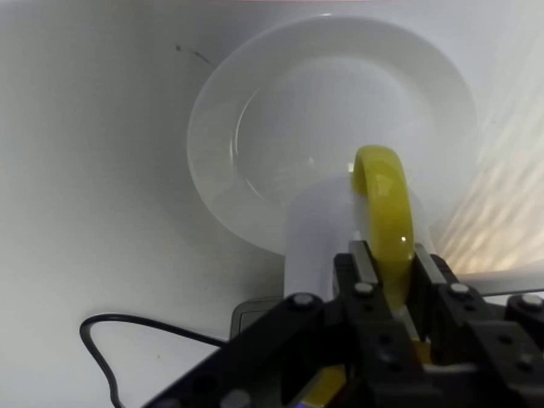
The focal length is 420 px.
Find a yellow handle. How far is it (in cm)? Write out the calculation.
Pixel: (376, 178)
Opposite edges: (368, 145), (408, 288)
Size in the image = √((408 - 368)² + (288 - 145)²) = 148 px
Real size ≈ 6.2 cm
Depth = focal length · real size / size in the image = 420 · 6.2 / 148 = 17.6 cm
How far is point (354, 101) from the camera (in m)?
0.265
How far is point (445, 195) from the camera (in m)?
0.318
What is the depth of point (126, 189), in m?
0.312
